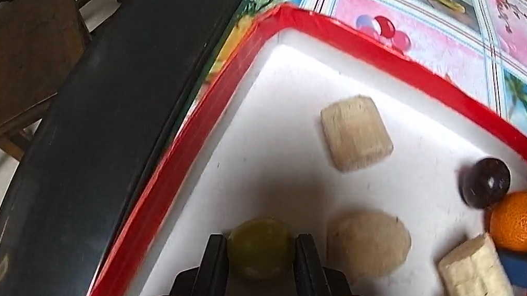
**Question:** The orange located at (518,218) never gets reached by a sideways scan starting at the image centre if the scan goes which way, left or right?
(A) left
(B) right
**Answer:** (A)

**Question:** Of the two upright gridlines in a rule-of-thirds overlay, which one, left or right, is more distant from the dark fruit located at (487,180)?
(A) left
(B) right
**Answer:** (A)

**Question:** If a laser pointer held at the green fruit located at (262,246) put its dot on the orange located at (518,218), in which direction across the image was it shining, right or left?
(A) right
(B) left
**Answer:** (A)

**Question:** Imagine a barrier running down the left edge of the frame. Which would be nearer to it sideways, the dark fruit located at (487,180) or the green fruit located at (262,246)?
(A) the green fruit
(B) the dark fruit
**Answer:** (A)

**Question:** In a top-to-bottom list of what's in the photo, would the dark fruit located at (487,180) be placed after the green fruit located at (262,246)?
(A) no
(B) yes
**Answer:** (A)

